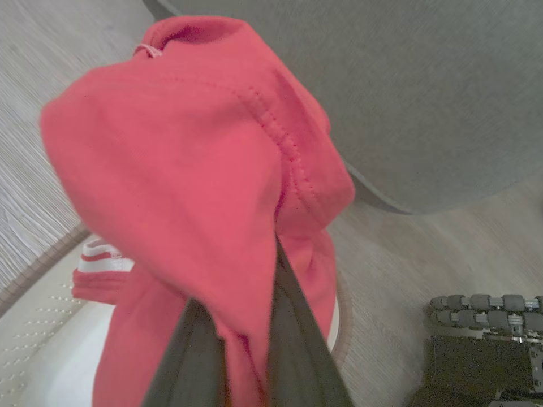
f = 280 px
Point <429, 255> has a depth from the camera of 523 millimetres.
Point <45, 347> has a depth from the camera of 242 millimetres.
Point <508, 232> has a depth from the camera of 631 millimetres.
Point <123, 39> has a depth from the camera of 428 millimetres.
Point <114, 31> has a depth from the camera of 427 millimetres.
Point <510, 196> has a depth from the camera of 677 millimetres.
